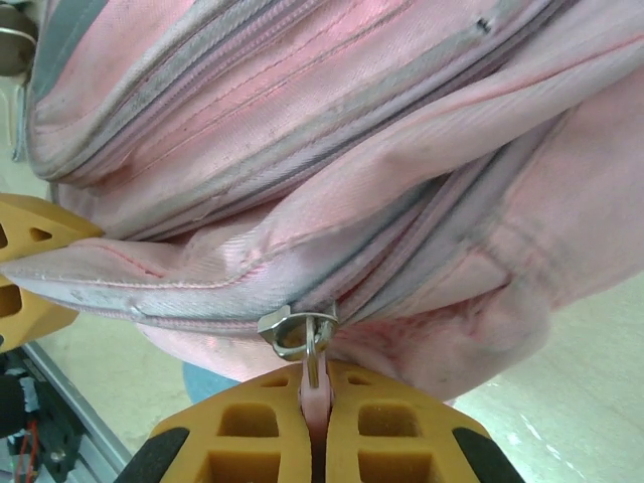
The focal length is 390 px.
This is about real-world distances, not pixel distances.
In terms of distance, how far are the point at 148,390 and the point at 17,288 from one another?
247 millimetres

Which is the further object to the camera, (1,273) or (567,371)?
(567,371)

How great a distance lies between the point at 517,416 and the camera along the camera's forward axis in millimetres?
185

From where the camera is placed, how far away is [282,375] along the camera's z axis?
3.28 inches

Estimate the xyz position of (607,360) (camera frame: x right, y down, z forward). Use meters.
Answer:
(0.121, 0.052, 0.167)

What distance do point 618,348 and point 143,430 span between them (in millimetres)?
362

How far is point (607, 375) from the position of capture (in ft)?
0.55

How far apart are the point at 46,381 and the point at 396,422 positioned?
48.9 centimetres

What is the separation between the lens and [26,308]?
0.420 feet

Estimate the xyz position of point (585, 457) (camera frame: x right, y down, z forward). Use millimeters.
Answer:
(115, 95, 171)

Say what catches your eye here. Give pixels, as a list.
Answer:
- backpack (352, 151)

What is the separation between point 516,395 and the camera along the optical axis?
0.606ft

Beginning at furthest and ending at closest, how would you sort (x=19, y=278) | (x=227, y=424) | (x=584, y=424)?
(x=584, y=424), (x=19, y=278), (x=227, y=424)

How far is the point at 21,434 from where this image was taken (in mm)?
403

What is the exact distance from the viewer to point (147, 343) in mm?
341

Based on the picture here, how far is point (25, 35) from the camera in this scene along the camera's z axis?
16.06 inches
